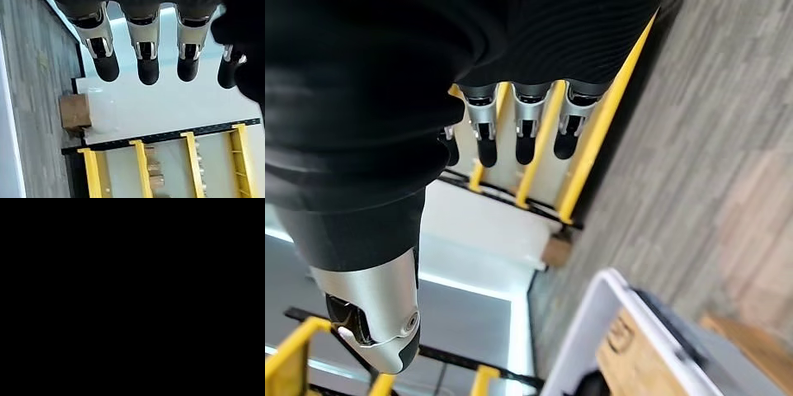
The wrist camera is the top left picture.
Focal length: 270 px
Operator: Check which of the point at (x=40, y=172) and the point at (x=193, y=144) is farther from the camera.
Robot: The point at (x=193, y=144)
Operator: I'd like the distance from the camera to the point at (x=75, y=117).
Robot: 1.42 m
Operator: Distance of the point at (x=183, y=57) from the lens?
Robot: 0.22 m
